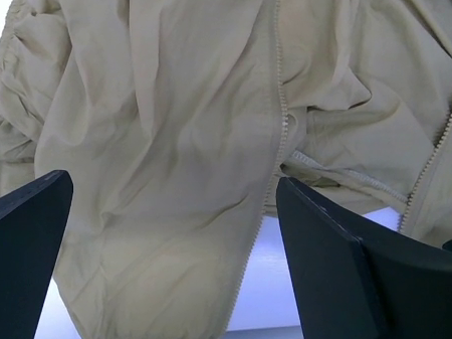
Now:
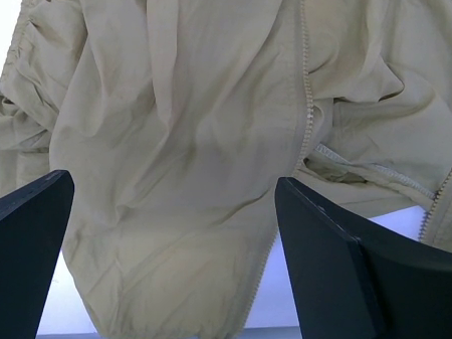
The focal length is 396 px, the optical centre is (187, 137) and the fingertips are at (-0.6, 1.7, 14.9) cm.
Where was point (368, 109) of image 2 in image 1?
[339, 116]
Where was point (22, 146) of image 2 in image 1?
[7, 156]
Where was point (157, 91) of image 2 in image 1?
[139, 101]
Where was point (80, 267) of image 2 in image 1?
[65, 275]
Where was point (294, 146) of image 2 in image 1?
[271, 152]
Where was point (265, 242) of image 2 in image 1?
[245, 247]
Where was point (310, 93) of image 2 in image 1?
[285, 102]
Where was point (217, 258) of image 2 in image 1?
[199, 263]
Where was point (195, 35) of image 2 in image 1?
[175, 48]
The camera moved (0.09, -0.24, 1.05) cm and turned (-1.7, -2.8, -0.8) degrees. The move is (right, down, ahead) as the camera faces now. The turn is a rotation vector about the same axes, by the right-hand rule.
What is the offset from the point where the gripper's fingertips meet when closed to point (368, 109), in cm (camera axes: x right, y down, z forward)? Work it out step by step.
In image 1: (339, 116)
Lens distortion: small
Without the rotation = (339, 116) rotated by (1.7, 2.8, 0.8) degrees = (362, 106)
Disparity in x = 362 - 368 = -6 px, too small to triangulate
Depth by eye ≈ 26.8 cm
Right of the camera = (x - centre x) * depth / focal length = (368 - 187) * 26.8 / 396 = 12.2 cm
Down from the camera = (y - centre y) * depth / focal length = (109 - 137) * 26.8 / 396 = -1.9 cm
From the fingertips = (right, down, depth) - fingertips = (12.2, -1.9, 26.8) - (-0.6, 1.7, 14.9) = (12.8, -3.6, 11.9) cm
Between the fingers? no
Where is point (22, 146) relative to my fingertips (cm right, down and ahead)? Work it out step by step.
In image 1: (7, 156)
Lens distortion: small
Without the rotation = (7, 156) rotated by (1.7, 2.8, 0.8) degrees = (30, 142)
Disparity in x = 30 - 22 = 8 px, too small to triangulate
Depth by eye ≈ 25.9 cm
Right of the camera = (x - centre x) * depth / focal length = (22 - 187) * 25.9 / 396 = -10.8 cm
Down from the camera = (y - centre y) * depth / focal length = (146 - 137) * 25.9 / 396 = 0.6 cm
From the fingertips = (right, down, depth) - fingertips = (-10.8, 0.6, 25.9) - (-0.6, 1.7, 14.9) = (-10.2, -1.1, 11.0) cm
Between the fingers? no
